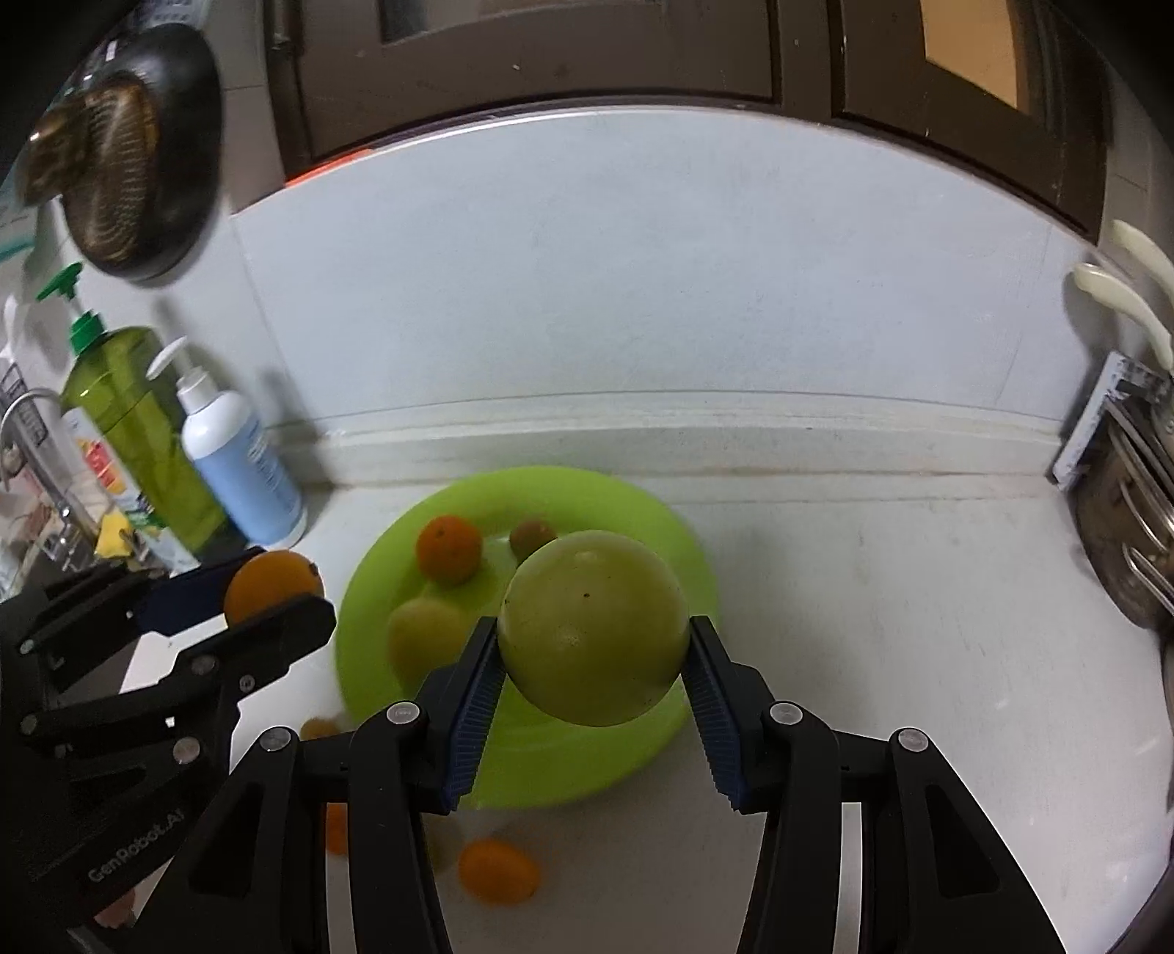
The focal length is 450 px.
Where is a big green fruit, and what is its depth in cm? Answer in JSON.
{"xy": [593, 624], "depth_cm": 9.3}
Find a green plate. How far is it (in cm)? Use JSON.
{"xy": [540, 759], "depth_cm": 19.2}
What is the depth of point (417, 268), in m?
0.24
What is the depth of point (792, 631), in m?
0.24
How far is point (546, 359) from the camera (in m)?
0.29
